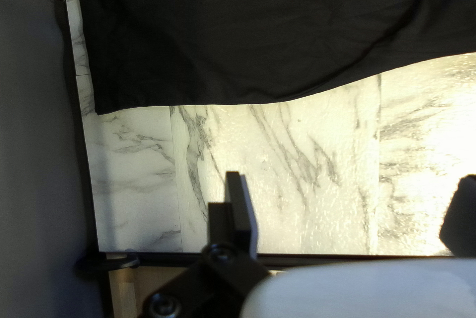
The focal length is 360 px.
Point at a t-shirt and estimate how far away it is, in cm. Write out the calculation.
Position in the image: (273, 53)
Opposite edges: (89, 57), (439, 57)
Span in the image = 439 - 89 = 350 px
Real span ≈ 50.5 cm
Depth = focal length × real span / span in the image = 360 × 50.5 / 350 = 51.9 cm
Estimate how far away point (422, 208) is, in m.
0.515
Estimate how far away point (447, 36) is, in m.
0.460
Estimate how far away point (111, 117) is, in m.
0.593
